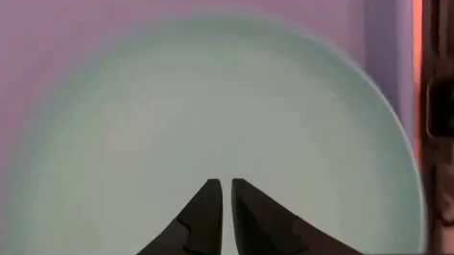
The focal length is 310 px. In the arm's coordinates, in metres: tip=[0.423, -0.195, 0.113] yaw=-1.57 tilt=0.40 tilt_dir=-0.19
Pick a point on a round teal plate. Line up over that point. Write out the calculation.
Round teal plate: at (211, 111)
Going straight down, the gripper lands at: (196, 167)
Gap right in the picture ≈ 0.011 m
Gap up in the picture ≈ 0.040 m
Picture right, in the arm's axes = (cos(yaw), sin(yaw)) = (cos(-1.57), sin(-1.57)) = (0.001, -1.000)
Picture up, in the arm's axes = (-sin(yaw), cos(yaw)) = (1.000, 0.001)
Move = gap right · picture right + gap up · picture up = 0.011 · (0.001, -1.000) + 0.040 · (1.000, 0.001) = (0.040, -0.011) m
Goal = tip + move = (0.423, -0.195) + (0.040, -0.011) = (0.463, -0.206) m
Length of the move = √(0.040² + (-0.011)²) = 0.041 m
Lined up before moving (within 0.02 m)? 0.041 ≥ 0.02, so no
